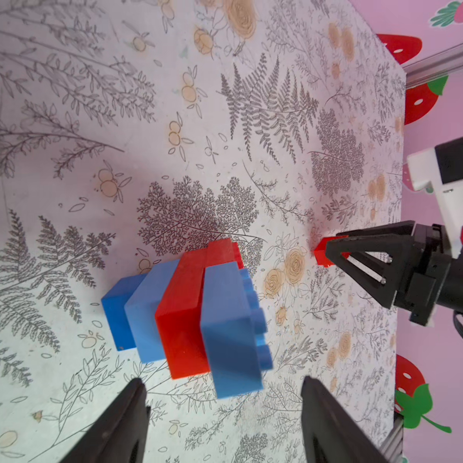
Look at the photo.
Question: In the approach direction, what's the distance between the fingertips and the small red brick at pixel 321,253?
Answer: about 8.5in

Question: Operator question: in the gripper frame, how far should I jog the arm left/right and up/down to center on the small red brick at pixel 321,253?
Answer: right 4.5in and down 2.7in

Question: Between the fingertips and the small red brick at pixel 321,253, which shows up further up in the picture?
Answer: the small red brick at pixel 321,253

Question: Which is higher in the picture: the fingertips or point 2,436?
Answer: the fingertips

